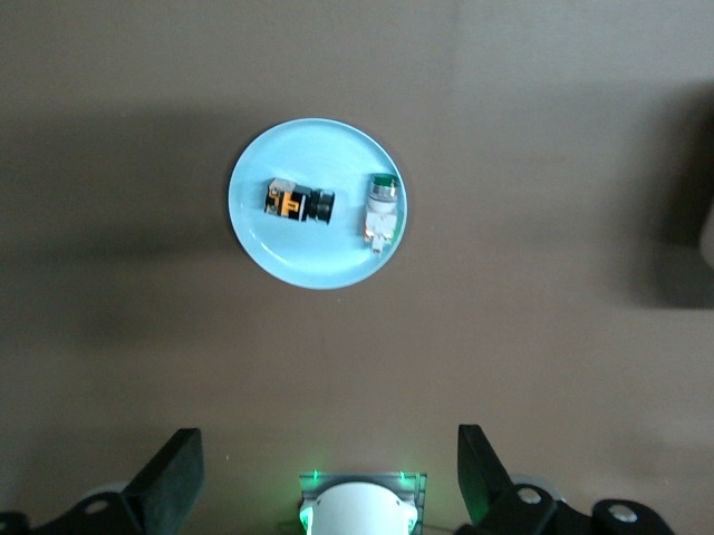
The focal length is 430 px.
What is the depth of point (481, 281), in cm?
50.8
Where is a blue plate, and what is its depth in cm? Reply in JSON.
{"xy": [316, 153], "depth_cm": 43.8}
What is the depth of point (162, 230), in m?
0.482
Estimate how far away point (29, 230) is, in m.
0.483
